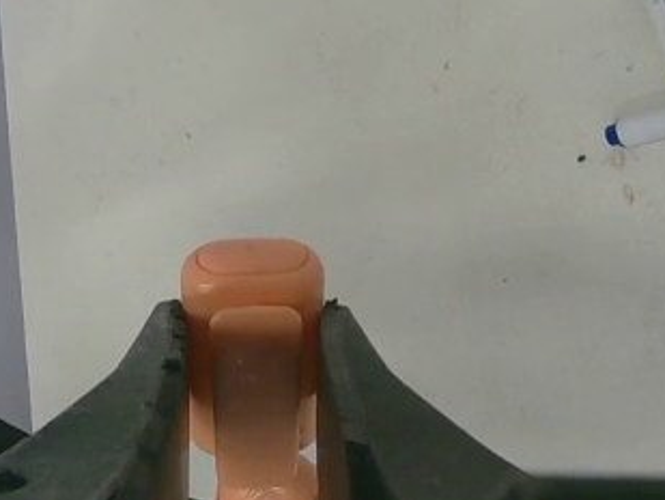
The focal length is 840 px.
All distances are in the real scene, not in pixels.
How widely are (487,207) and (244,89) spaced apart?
0.169 m

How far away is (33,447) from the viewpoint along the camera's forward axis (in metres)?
0.084

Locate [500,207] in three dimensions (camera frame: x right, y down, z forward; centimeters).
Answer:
(6.1, -1.6, 31.3)

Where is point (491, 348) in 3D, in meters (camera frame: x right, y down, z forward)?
(0.059, 0.036, 0.320)

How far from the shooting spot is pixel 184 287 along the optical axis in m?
0.135

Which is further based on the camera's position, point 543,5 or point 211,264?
point 543,5

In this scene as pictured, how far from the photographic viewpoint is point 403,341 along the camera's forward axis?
1.161 ft

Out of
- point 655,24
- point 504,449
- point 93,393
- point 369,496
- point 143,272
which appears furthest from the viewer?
point 143,272

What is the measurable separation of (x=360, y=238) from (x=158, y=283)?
0.184m

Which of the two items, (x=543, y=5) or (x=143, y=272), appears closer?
(x=543, y=5)

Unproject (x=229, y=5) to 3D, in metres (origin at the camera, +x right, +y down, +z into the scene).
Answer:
(-0.055, -0.131, 0.441)

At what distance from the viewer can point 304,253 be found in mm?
138

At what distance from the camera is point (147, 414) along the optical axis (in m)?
0.094

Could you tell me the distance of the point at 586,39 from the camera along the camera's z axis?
28.4 cm

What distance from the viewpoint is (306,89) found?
39.5cm

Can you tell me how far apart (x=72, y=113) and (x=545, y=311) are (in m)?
0.419

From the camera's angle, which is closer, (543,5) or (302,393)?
(302,393)

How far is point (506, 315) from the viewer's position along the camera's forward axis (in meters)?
0.314

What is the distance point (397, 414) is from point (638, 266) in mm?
199

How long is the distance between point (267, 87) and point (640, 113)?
20.1 centimetres

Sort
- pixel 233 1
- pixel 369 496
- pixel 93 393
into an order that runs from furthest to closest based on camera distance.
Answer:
pixel 233 1
pixel 93 393
pixel 369 496

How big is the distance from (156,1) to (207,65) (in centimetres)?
7.4

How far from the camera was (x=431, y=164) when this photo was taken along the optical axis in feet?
1.110
